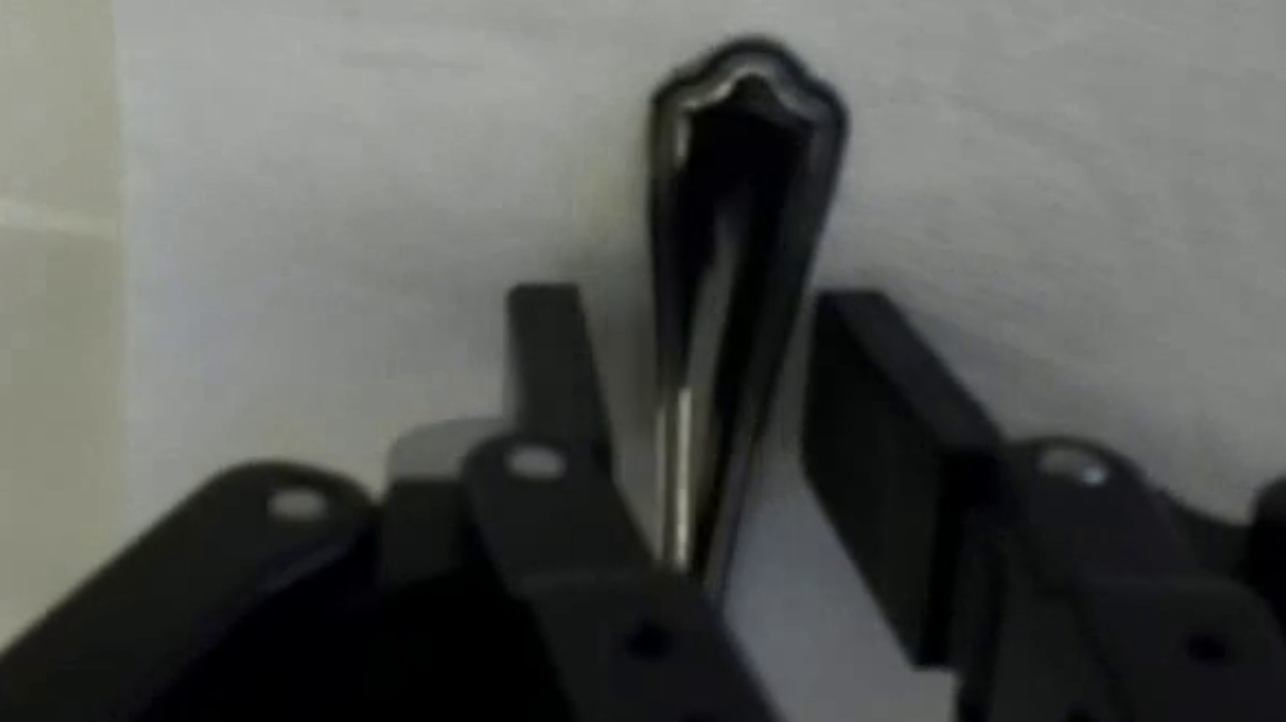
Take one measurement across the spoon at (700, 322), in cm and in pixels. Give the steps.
Actual size ≈ 5.0 cm
Edge pixels: (656, 506), (768, 41)
Size in pixels = √((768 - 656)² + (506 - 41)²) = 478 px
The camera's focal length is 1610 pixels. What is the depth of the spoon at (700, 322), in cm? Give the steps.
Depth = focal length · actual size / size in pixels = 1610 · 5.0 / 478 = 16.8 cm
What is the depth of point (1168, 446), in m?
0.161
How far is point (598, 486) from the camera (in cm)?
12.4
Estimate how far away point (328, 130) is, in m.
0.170
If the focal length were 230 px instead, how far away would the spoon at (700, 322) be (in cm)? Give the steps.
Depth = focal length · actual size / size in pixels = 230 · 5.0 / 478 = 2.4 cm
